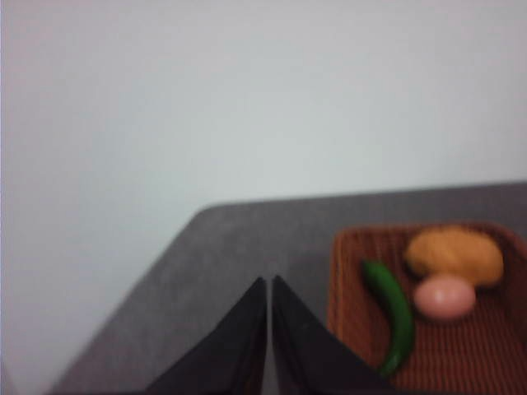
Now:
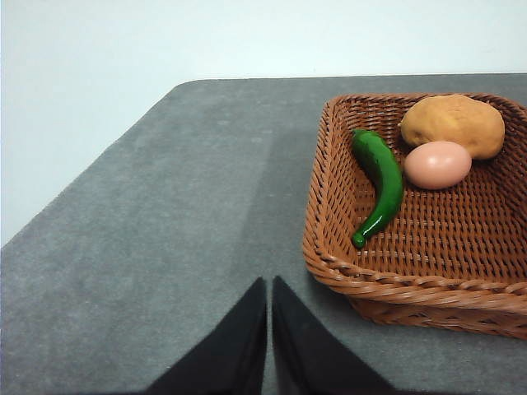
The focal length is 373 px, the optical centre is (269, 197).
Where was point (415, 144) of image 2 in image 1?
[421, 274]
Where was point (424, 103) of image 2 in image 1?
[424, 237]
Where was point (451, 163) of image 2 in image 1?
[456, 297]
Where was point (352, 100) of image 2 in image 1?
[359, 233]
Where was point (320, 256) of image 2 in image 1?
out of view
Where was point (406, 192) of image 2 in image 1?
[418, 326]
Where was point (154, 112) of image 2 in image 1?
[177, 240]
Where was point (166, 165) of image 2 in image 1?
[191, 300]
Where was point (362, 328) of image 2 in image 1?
out of view
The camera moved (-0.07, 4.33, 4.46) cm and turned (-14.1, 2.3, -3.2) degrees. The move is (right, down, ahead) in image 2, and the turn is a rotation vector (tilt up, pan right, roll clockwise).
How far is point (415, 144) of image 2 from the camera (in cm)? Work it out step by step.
Same point in image 1: (421, 274)
Lens distortion: small
Corrected for the turn = (421, 274) rotated by (14.1, -2.3, 3.2) degrees = (399, 188)
Disparity in y = 188 - 144 = 44 px
Pixels from centre = 188 - 197 = -9 px
Depth = (focal length * move down - pixels from centre * move ahead) / disparity = (373 * 4.33 - (-9) * 4.46) / 44 = (1615.09 - (-40.14)) / 44 = 1655.23 / 44 = 37.6 cm
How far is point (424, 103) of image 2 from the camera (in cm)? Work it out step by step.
Same point in image 1: (424, 237)
Lens distortion: small
Corrected for the turn = (424, 237) rotated by (14.1, -2.3, 3.2) degrees = (407, 153)
Disparity in y = 153 - 103 = 50 px
Pixels from centre = 153 - 197 = -44 px
Depth = (focal length * move down - pixels from centre * move ahead) / disparity = (373 * 4.33 - (-44) * 4.46) / 50 = (1615.09 - (-196.24)) / 50 = 1811.33 / 50 = 36.2 cm
